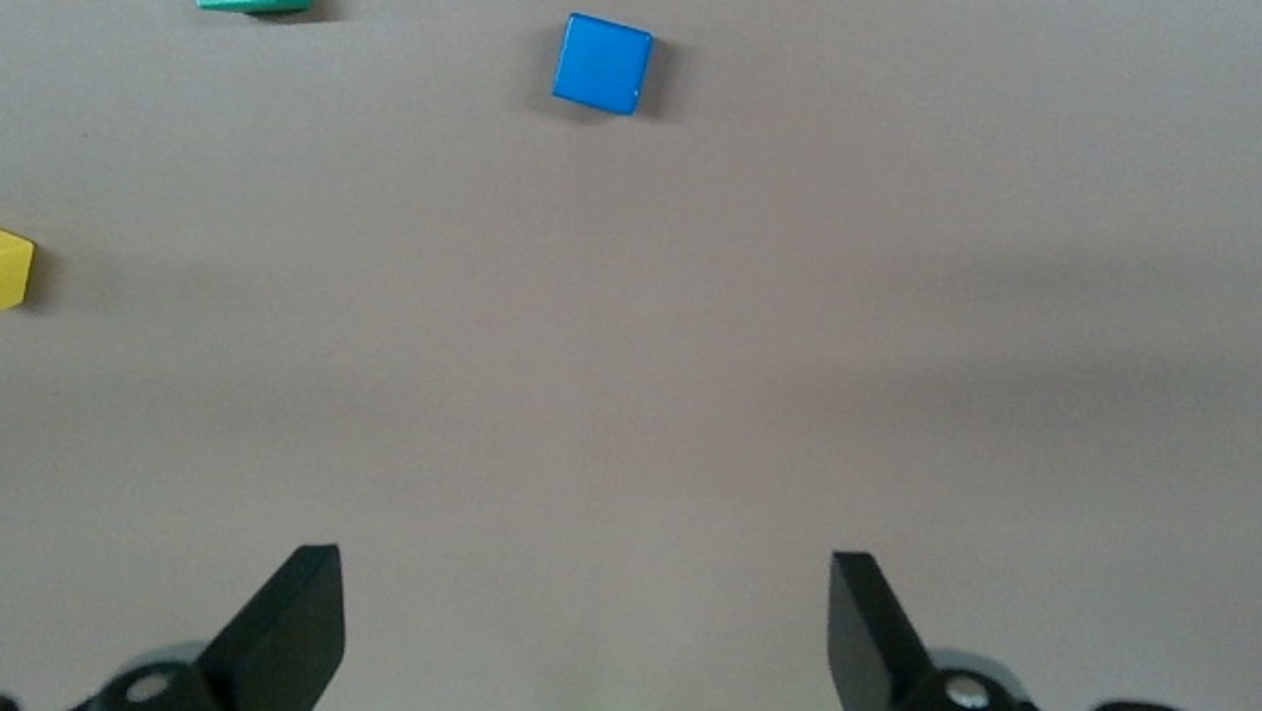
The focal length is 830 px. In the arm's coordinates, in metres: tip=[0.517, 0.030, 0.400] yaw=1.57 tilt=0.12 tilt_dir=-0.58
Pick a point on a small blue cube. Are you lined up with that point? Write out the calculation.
Small blue cube: pixel (604, 61)
Going straight down, the gripper lands at: (665, 230)
Offset right in the picture ≈ -0.034 m
Offset up in the picture ≈ 0.110 m
Picture right, in the arm's axes = (cos(yaw), sin(yaw)) = (cos(1.57), sin(1.57)) = (0.001, 1.000)
Picture up, in the arm's axes = (-sin(yaw), cos(yaw)) = (-1.000, 0.001)
Move = offset right · picture right + offset up · picture up = -0.034 · (0.001, 1.000) + 0.110 · (-1.000, 0.001) = (-0.110, -0.034) m
Target = tip + move = (0.517, 0.030) + (-0.110, -0.034) = (0.407, -0.004) m
Length of the move = √((-0.110)² + (-0.034)²) = 0.115 m
Lined up (within 0.02 m)? 0.115 ≥ 0.02, so no
